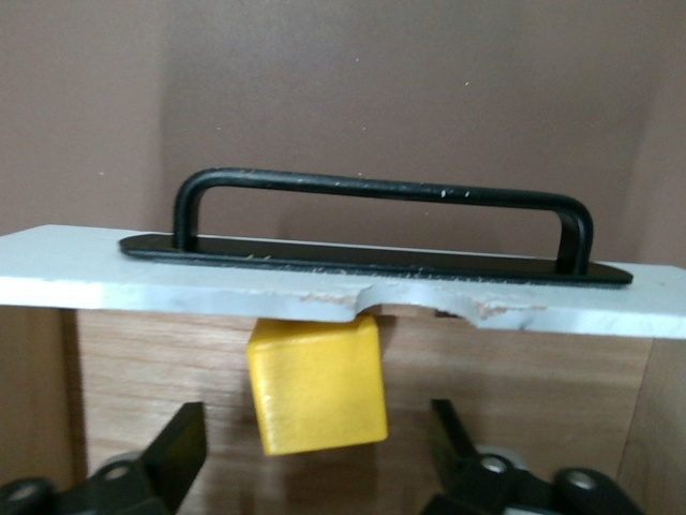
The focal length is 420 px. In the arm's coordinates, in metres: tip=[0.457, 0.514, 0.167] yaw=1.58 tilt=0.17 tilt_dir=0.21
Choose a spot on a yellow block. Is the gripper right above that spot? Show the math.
Yellow block: at (317, 386)
Where the gripper would land: (318, 410)
Error right in the image ≈ 0.000 m
Error up in the image ≈ 0.017 m
Image right, in the arm's axes = (cos(yaw), sin(yaw)) = (cos(1.58), sin(1.58)) = (-0.009, 1.000)
Image up, in the arm's axes = (-sin(yaw), cos(yaw)) = (-1.000, -0.009)
Move = error right * image right + error up * image up = 0.000 * (-0.009, 1.000) + 0.017 * (-1.000, -0.009) = (-0.017, 0.000) m
New position = tip + move = (0.457, 0.514) + (-0.017, 0.000) = (0.440, 0.514) m
Length of the move = sqrt((-0.017)^2 + 0.000^2) = 0.017 m
Lined up (within 0.02 m)? 0.017 < 0.02, so yes
